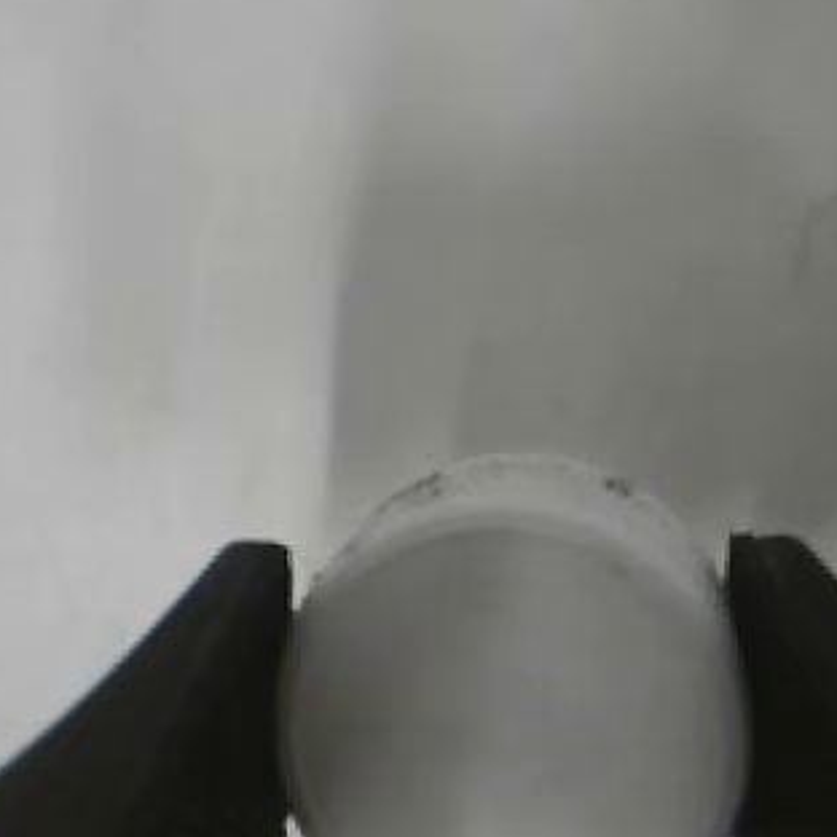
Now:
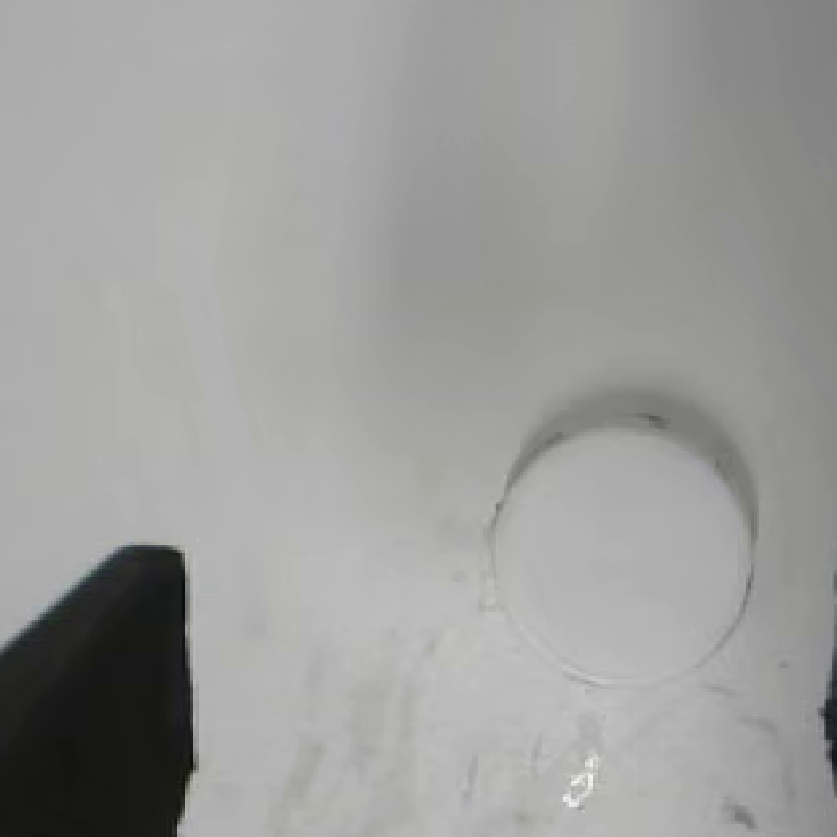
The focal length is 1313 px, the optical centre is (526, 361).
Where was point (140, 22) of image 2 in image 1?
out of view
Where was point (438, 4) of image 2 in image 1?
out of view
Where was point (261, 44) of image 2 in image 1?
out of view
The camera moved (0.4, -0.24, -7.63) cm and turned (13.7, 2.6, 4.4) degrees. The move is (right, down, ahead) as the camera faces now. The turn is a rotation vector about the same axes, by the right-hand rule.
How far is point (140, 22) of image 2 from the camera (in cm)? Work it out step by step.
In image 1: out of view, so can't triangulate
Estimated depth ≈ 20.4 cm
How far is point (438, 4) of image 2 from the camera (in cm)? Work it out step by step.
In image 1: out of view, so can't triangulate
Estimated depth ≈ 19.9 cm
